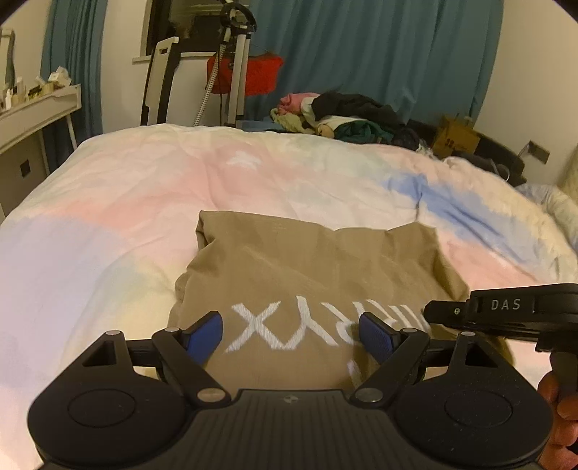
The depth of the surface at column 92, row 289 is 17 cm.
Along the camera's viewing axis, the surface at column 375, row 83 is 128 cm out.
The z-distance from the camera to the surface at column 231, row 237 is 21 cm.
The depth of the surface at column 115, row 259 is 20 cm.
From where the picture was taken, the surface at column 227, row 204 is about 32 cm away.
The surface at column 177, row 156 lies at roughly 38 cm from the camera.
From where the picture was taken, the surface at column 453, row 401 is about 5 cm away.
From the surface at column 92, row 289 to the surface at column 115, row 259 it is 4 cm.
